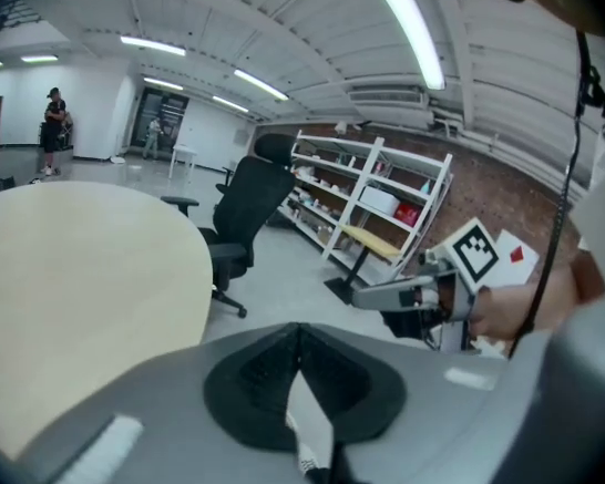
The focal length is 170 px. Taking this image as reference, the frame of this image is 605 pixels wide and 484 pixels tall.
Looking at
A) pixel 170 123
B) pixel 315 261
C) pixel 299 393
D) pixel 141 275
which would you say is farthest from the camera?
pixel 170 123

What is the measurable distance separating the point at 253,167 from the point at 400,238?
7.416ft

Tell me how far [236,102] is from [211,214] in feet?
13.040

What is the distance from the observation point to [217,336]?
0.806m

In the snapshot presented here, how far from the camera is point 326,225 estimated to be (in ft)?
10.304

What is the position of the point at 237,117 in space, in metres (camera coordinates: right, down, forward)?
(-2.250, -4.455, 4.891)

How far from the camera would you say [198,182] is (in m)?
3.588

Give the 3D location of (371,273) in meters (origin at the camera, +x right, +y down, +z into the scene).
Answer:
(0.979, 0.435, 2.252)

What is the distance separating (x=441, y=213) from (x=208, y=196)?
3.893 metres

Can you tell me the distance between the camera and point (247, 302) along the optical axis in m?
1.137

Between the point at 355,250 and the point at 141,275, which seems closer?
the point at 141,275

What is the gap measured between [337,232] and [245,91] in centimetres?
442.1

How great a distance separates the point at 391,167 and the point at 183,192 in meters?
3.635

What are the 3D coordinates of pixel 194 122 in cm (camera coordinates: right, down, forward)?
(-355.0, -404.6, 422.8)

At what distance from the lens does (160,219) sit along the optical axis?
1.236 ft

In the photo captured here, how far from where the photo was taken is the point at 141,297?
181mm

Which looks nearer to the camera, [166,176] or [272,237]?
[272,237]

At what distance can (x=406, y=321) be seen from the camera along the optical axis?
0.208 meters

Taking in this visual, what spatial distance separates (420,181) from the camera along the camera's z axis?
2067 mm

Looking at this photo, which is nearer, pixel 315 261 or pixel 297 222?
pixel 315 261

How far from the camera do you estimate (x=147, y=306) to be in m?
0.177

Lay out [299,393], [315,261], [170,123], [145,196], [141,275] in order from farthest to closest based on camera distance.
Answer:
[170,123] > [315,261] > [299,393] > [145,196] > [141,275]

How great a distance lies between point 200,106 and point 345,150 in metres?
5.213
